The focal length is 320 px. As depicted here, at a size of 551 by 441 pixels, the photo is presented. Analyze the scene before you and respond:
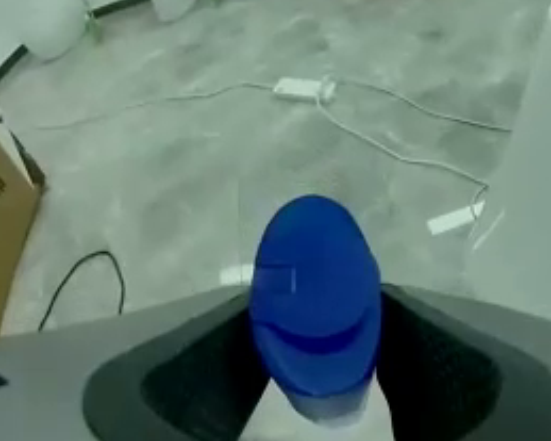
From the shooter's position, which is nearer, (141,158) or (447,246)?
(447,246)

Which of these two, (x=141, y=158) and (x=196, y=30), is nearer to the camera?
(x=141, y=158)

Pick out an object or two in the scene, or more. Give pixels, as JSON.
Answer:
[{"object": "blue cap", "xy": [315, 286]}]

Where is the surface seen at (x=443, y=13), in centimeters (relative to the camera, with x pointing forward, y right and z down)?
(119.4, 80.9, -97.2)

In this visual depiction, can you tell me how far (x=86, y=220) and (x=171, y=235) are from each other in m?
0.352

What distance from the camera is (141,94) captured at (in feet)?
4.509

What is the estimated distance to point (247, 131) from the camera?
1.062m

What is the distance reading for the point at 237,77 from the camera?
1.258 metres

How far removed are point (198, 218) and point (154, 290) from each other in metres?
0.225

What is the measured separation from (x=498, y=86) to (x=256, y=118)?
2.881 feet

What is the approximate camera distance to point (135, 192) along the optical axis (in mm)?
1039

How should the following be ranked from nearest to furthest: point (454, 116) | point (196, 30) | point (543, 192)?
1. point (543, 192)
2. point (454, 116)
3. point (196, 30)

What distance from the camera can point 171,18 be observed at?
1.854 metres

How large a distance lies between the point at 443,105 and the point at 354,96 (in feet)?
1.017

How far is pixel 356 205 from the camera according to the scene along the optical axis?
2.664 ft

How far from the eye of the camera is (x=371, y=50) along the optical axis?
1.151 m

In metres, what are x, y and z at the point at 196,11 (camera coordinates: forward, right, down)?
(1.835, -0.574, -1.343)

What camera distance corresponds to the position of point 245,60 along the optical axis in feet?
4.336
